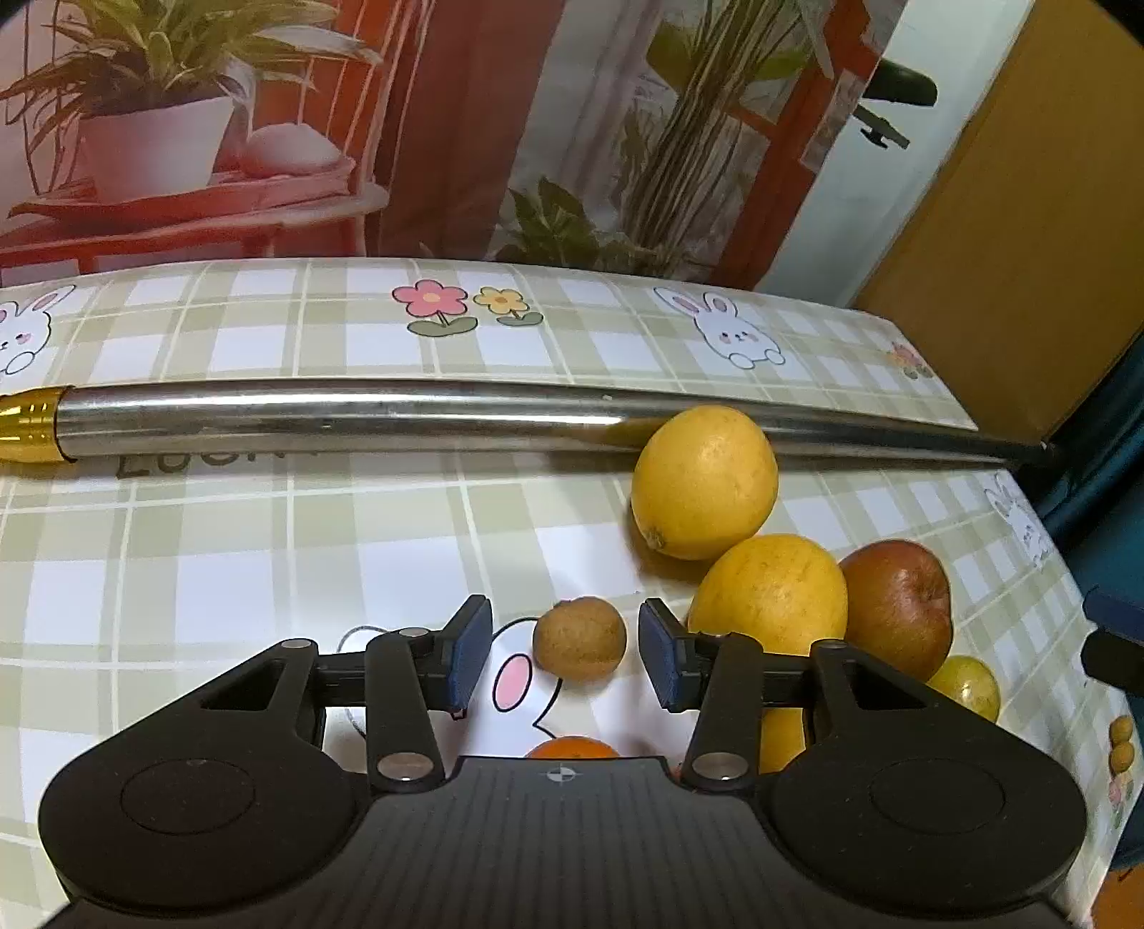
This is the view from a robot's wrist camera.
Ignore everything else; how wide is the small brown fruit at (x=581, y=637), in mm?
27 millimetres
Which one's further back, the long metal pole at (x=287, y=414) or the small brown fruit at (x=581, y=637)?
The long metal pole
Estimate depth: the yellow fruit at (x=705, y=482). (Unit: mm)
174 millimetres
